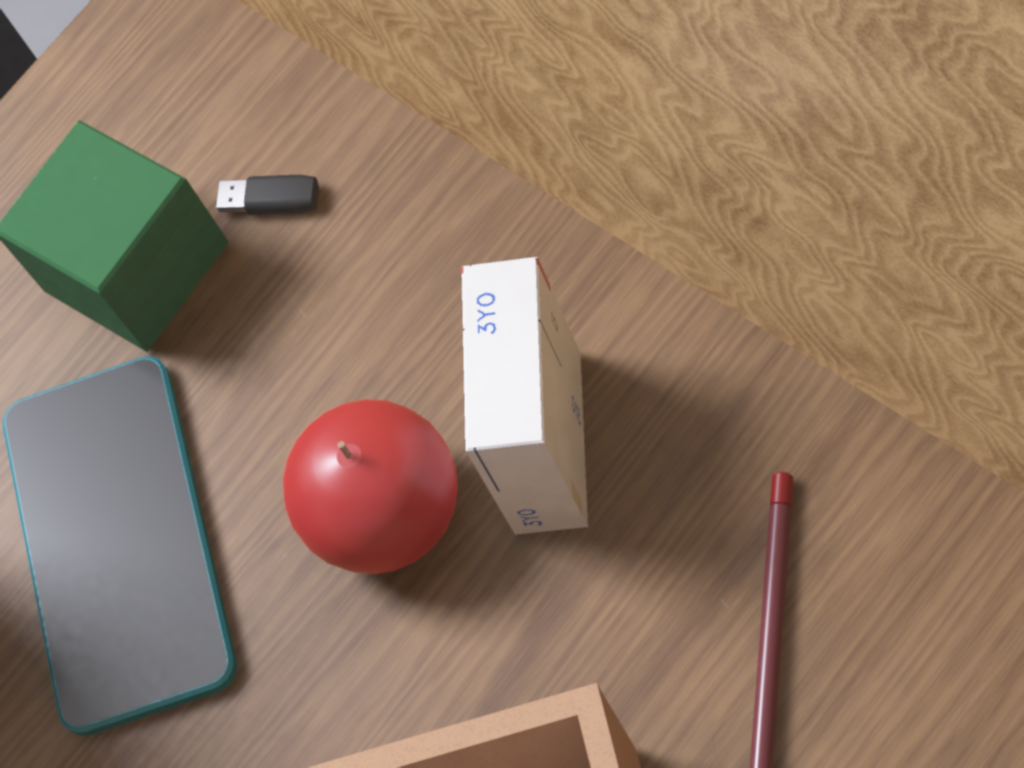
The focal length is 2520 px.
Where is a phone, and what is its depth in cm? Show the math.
Position in the image: (117, 547)
Endpoints: (29, 566), (205, 525)
Size in pixels = √((205 − 29)² + (566 − 525)²) = 181 px
Actual size ≈ 6.9 cm
Distance = focal length × actual size / size in pixels = 2520 × 6.9 / 181 = 96.1 cm
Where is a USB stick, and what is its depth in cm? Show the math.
Position in the image: (269, 195)
Endpoints: (217, 197), (317, 193)
Size in pixels = √((317 − 217)² + (197 − 193)²) = 100 px
Actual size ≈ 4.2 cm
Distance = focal length × actual size / size in pixels = 2520 × 4.2 / 100 = 105.8 cm
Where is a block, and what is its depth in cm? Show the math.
Position in the image: (112, 235)
Endpoints: (36, 176), (191, 292)
Size in pixels = √((191 − 36)² + (292 − 176)²) = 194 px
Actual size ≈ 7.5 cm
Distance = focal length × actual size / size in pixels = 2520 × 7.5 / 194 = 97.4 cm
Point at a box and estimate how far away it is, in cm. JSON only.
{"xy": [523, 396], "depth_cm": 85.2}
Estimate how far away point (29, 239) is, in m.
0.952
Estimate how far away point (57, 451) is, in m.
0.965
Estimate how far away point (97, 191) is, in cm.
95.4
